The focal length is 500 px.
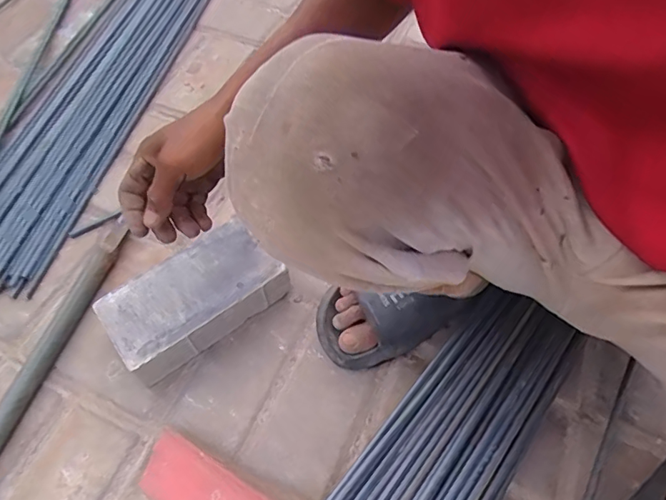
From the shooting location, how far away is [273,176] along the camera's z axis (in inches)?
8.60

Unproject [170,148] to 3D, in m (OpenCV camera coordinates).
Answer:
(-0.133, -0.083, 0.406)

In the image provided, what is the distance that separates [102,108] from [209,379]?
49.3cm

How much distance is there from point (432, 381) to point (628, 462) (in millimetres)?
217

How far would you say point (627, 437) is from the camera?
1.722 ft

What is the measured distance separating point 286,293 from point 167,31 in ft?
1.956

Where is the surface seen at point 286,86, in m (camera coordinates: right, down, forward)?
(-0.020, -0.071, 0.215)

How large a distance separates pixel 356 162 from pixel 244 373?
43.3 cm

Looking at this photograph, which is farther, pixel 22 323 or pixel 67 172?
pixel 67 172

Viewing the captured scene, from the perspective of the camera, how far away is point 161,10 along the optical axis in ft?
3.108

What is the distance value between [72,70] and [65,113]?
10.4 centimetres

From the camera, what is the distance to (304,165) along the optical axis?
0.204 meters

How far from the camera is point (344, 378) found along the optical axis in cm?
57.2

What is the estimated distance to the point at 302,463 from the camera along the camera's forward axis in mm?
523

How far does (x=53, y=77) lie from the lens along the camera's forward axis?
849 mm

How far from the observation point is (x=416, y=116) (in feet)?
0.706

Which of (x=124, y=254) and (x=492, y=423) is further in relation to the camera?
(x=124, y=254)

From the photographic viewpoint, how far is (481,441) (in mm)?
487

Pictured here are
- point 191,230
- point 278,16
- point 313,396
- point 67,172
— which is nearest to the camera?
point 191,230

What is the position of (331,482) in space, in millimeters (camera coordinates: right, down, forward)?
(-2, 240, 511)

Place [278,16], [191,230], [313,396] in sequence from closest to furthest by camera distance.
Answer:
[191,230] < [313,396] < [278,16]

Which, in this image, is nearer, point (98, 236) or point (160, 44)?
point (98, 236)

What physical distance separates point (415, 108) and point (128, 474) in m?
0.499
